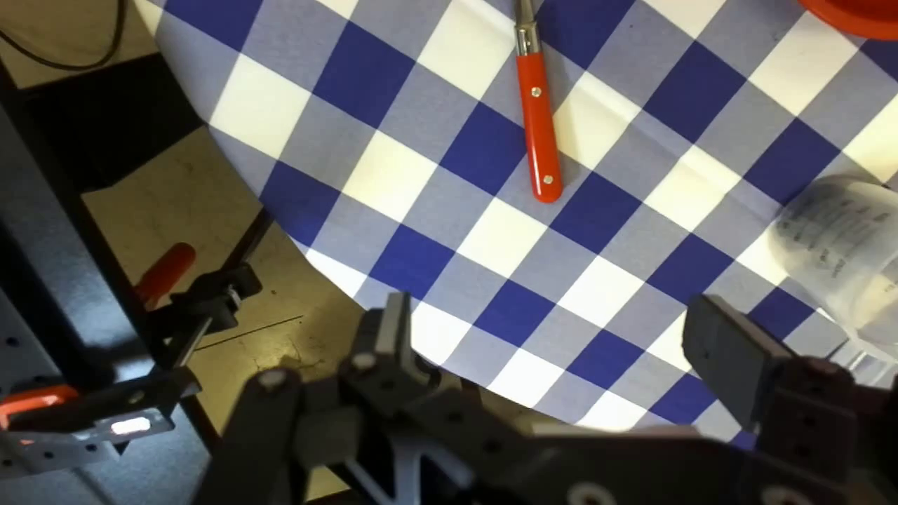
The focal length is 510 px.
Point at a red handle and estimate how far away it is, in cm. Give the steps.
Pixel: (547, 184)
Endpoints: (527, 55), (549, 202)
Span in pixels = sqrt((549 - 527)**2 + (202 - 55)**2) = 149 px
Actual span ~ 8.7 cm
Depth = focal length * actual span / span in pixels = 510 * 8.7 / 149 = 29.8 cm
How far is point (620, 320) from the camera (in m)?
0.38
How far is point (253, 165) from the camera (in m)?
0.30
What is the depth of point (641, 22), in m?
0.28
